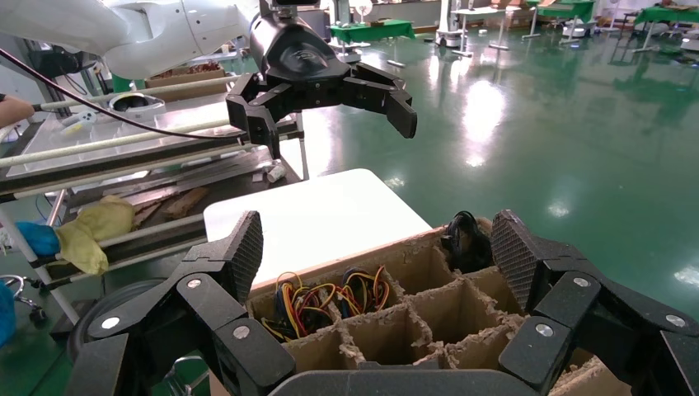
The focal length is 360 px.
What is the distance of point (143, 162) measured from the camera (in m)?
1.275

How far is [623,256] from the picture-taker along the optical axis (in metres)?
1.815

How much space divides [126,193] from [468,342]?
185.3 centimetres

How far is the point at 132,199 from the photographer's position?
67.99 inches

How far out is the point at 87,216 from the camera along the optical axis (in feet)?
4.674

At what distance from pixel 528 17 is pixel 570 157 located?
14.036 feet

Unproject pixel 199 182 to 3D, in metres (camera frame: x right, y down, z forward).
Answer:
(-0.783, -0.098, 1.845)

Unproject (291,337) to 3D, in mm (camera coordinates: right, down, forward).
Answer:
(-77, 171, 454)

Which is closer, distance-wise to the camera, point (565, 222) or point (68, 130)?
point (68, 130)

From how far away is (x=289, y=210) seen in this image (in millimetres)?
1081

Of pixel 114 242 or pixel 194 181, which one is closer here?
pixel 114 242

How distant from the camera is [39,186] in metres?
1.162

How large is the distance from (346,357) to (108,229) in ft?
4.577

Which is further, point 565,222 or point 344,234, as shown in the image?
point 565,222

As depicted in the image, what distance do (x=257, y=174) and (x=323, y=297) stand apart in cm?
151.6

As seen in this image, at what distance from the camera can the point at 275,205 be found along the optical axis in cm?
110.6

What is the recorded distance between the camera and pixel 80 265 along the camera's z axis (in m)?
1.339

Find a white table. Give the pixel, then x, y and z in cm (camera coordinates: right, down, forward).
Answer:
(321,214), at (-8.9, 3.8, 105.9)
